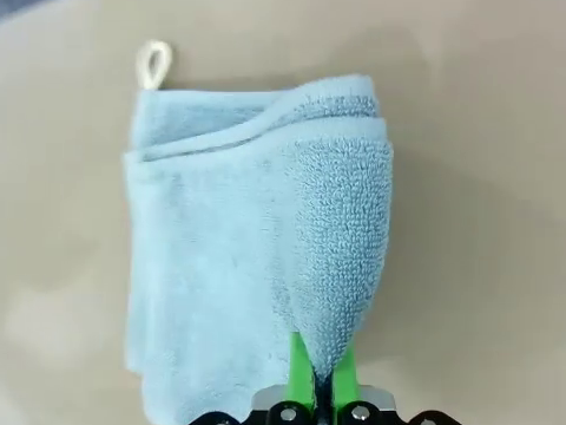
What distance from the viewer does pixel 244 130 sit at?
7.41 inches

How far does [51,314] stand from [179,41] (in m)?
0.22

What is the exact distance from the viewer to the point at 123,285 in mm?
265

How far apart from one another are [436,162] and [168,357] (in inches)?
7.33

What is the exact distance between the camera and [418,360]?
221 mm

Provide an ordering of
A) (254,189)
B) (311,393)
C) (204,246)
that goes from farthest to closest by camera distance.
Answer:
1. (204,246)
2. (254,189)
3. (311,393)

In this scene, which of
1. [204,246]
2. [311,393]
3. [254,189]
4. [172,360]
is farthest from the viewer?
[172,360]

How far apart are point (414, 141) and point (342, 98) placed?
0.303 ft

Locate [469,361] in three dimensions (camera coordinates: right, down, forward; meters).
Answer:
(0.104, 0.082, 0.213)

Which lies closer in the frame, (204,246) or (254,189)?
(254,189)

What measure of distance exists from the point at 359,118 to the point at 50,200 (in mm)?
241

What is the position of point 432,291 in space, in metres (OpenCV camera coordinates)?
(0.079, 0.041, 0.213)

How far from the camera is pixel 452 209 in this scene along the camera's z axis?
0.20 meters

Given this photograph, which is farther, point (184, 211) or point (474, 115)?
point (184, 211)

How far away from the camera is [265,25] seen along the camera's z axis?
0.22 metres

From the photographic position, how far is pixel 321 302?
12.8 centimetres

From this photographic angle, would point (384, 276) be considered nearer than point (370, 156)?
No

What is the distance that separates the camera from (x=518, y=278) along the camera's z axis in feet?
0.65

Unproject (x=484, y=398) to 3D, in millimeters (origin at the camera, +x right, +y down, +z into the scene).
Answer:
(117, 107, 213)

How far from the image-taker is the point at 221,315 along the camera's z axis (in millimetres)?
210

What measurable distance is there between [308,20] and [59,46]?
175 mm

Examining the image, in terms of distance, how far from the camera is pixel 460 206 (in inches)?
8.00

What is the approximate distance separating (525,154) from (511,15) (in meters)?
0.07
